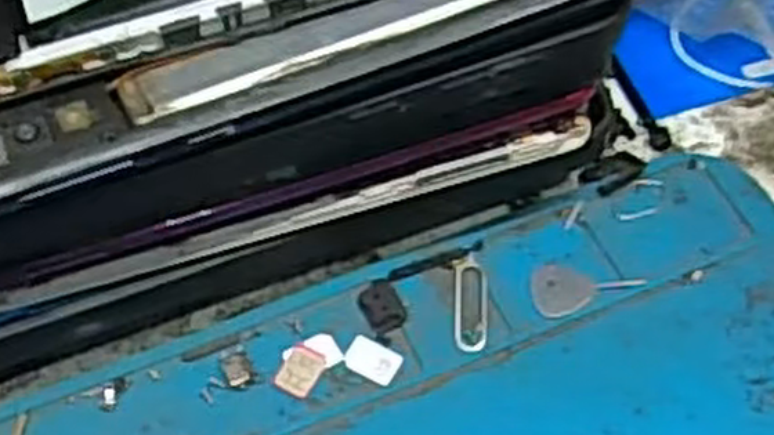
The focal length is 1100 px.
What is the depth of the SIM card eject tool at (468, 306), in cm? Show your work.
Opposite edges: (471, 258), (471, 353)
Actual size across the line of sight ≈ 2.3 cm
Size in the image = 353 - 258 = 95 px
Distance = focal length · actual size / size in the image = 1100 · 2.3 / 95 = 26.6 cm
